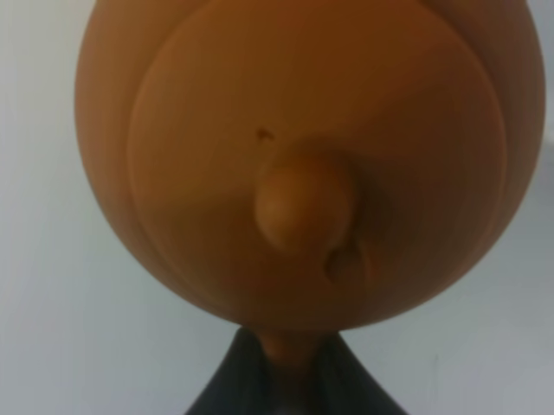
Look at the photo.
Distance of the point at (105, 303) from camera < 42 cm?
yep
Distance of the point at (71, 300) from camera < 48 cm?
yep
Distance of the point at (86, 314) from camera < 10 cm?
nope
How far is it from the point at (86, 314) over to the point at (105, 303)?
My estimate is 12 mm.
